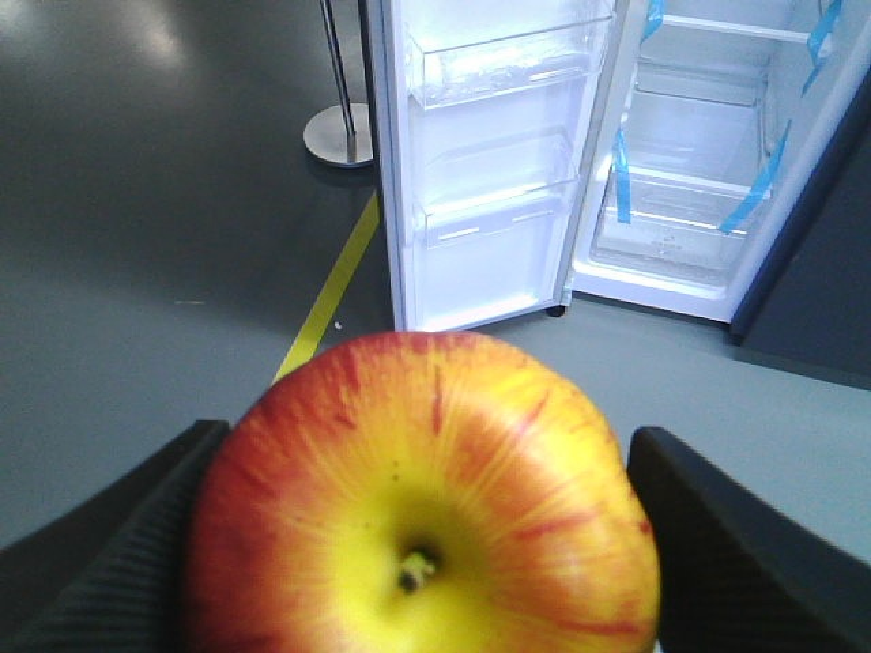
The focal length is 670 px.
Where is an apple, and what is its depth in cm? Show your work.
Position in the image: (422, 493)
Edges: (200, 492), (633, 492)
Size in the image = 633 - 200 = 433 px
True size ≈ 6.0 cm
Depth = focal length · true size / size in the image = 670 · 6.0 / 433 = 9.3 cm
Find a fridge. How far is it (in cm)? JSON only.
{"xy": [621, 150], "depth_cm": 131.7}
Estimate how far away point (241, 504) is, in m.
0.090
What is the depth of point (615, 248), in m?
1.480
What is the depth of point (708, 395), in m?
1.387
